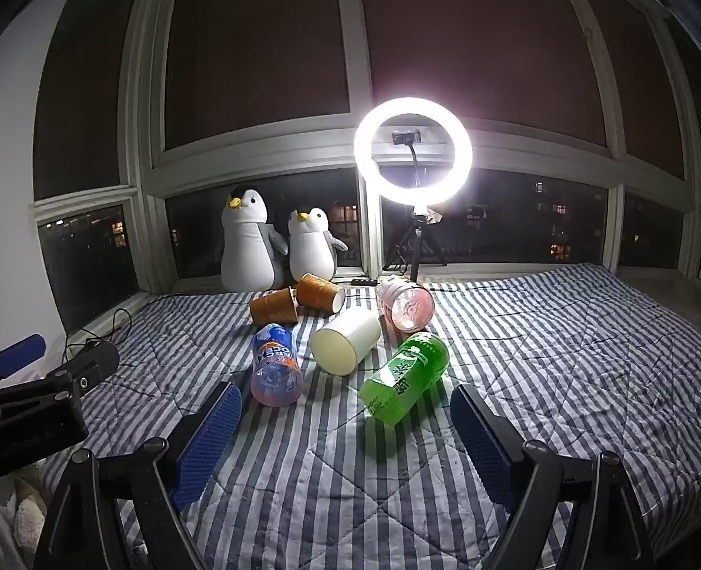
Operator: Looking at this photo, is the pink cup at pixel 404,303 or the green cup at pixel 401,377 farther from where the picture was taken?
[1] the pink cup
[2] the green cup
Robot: [1]
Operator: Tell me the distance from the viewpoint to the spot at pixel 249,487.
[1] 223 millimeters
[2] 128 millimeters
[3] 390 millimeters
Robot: [1]
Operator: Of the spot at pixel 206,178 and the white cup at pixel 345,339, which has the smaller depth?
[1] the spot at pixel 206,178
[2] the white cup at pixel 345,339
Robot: [2]
